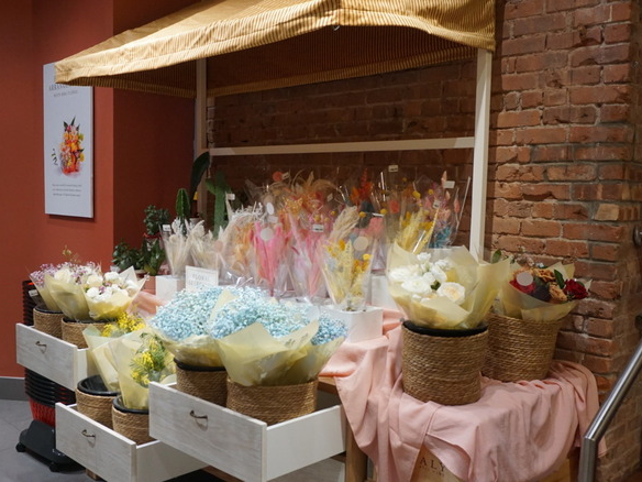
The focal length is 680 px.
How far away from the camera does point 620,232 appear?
2.40m

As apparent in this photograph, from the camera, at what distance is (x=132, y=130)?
12.2 ft

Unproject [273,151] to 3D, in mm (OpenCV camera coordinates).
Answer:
(-238, -445, 3368)

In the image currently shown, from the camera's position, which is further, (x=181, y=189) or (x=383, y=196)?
(x=181, y=189)

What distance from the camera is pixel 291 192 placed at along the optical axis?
2972mm

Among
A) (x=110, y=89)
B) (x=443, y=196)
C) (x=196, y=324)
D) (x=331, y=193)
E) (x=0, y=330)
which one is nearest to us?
(x=196, y=324)

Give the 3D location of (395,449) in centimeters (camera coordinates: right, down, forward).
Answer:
(22, 61, 200)

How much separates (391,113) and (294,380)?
1.64 m

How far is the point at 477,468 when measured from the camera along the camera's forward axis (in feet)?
6.11

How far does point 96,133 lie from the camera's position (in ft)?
12.3

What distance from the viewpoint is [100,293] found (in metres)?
2.76

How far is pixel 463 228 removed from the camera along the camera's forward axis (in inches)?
114

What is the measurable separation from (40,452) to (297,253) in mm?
1844

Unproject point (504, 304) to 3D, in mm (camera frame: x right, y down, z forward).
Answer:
(604, 209, 2269)

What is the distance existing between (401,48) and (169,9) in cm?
159

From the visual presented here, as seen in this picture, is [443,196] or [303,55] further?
[303,55]

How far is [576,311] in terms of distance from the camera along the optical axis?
251 cm

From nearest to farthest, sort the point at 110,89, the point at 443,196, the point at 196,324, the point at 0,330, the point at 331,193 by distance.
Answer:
1. the point at 196,324
2. the point at 443,196
3. the point at 331,193
4. the point at 110,89
5. the point at 0,330

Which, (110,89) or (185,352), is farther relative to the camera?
(110,89)

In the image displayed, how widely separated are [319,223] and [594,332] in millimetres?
1062

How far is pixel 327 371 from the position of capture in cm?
218

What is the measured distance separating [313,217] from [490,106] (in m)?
0.82

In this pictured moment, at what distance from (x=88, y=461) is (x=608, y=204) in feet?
6.55
